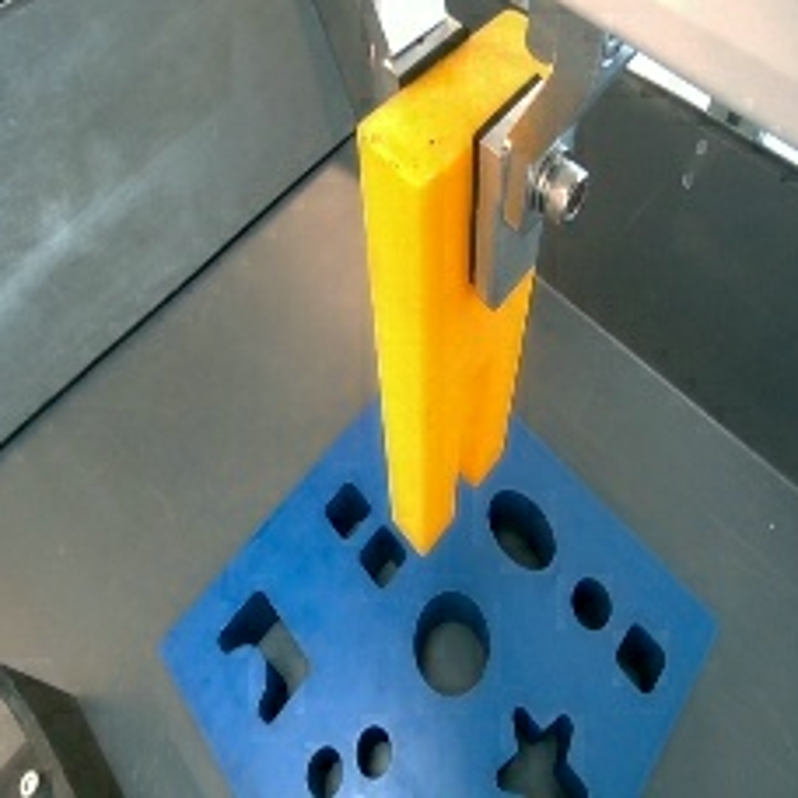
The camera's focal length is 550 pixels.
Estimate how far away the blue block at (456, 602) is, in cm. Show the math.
Real size ≈ 29.2 cm
Edge pixels: (197, 602), (698, 602)
Size in the image = 698 - 197 = 501 px
Depth = focal length · real size / size in the image = 550 · 29.2 / 501 = 32.1 cm
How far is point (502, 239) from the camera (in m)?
0.133
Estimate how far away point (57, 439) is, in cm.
42.7
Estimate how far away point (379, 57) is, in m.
0.125
